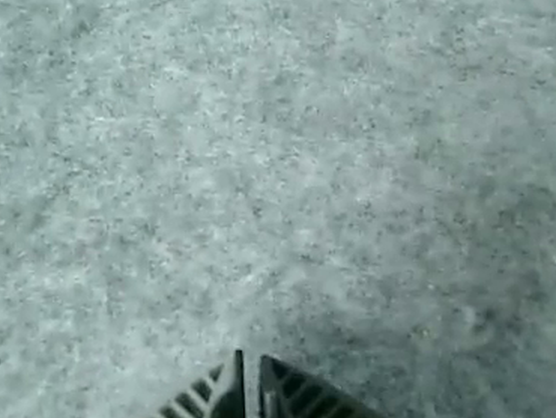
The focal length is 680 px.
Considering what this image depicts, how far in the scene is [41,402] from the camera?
0.151 m

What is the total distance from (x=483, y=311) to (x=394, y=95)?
5.9cm

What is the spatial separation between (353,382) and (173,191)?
6.3 centimetres

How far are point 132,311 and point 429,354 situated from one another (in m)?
0.068

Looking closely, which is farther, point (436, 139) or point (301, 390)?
point (436, 139)

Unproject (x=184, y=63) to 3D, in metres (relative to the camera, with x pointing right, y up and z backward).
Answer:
(-0.024, 0.037, -0.180)

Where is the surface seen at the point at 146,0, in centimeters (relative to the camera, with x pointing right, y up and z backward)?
(-3.5, 5.5, -18.7)

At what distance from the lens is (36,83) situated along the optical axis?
18.0cm

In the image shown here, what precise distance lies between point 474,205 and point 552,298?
28 mm

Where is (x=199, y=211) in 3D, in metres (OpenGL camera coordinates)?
(-0.019, -0.001, -0.165)

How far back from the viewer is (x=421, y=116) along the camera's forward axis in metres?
0.170

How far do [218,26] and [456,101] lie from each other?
6.5 centimetres

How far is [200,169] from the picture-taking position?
6.65 inches

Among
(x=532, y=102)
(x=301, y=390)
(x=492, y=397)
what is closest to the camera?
(x=301, y=390)

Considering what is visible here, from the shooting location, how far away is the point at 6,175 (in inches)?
6.73

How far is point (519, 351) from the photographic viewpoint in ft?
0.486

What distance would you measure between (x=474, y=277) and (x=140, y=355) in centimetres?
7.9

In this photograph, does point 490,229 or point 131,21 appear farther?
point 131,21

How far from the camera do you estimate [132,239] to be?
0.535 ft

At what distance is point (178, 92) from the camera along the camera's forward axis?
0.580ft

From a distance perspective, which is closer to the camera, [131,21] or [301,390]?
[301,390]

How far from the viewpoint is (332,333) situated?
152 mm

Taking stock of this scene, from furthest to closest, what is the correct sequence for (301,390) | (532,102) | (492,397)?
(532,102) → (492,397) → (301,390)
